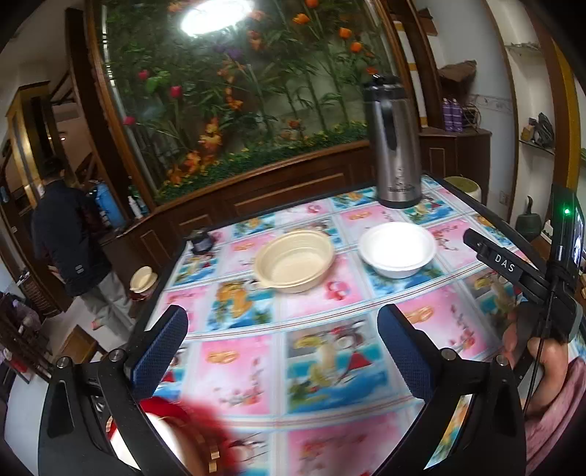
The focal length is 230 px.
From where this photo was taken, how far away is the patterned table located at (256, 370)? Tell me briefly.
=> From the lens, the patterned table located at (256, 370) is about 27 centimetres away.
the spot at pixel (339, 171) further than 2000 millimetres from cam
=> nope
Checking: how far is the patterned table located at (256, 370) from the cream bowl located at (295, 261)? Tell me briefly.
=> Straight-line distance, the patterned table located at (256, 370) to the cream bowl located at (295, 261): 23 centimetres.
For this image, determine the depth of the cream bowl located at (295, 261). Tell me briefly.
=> The depth of the cream bowl located at (295, 261) is 44 centimetres.
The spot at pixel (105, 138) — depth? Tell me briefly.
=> The range from the camera to the spot at pixel (105, 138) is 112 centimetres.
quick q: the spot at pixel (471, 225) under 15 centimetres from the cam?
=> nope
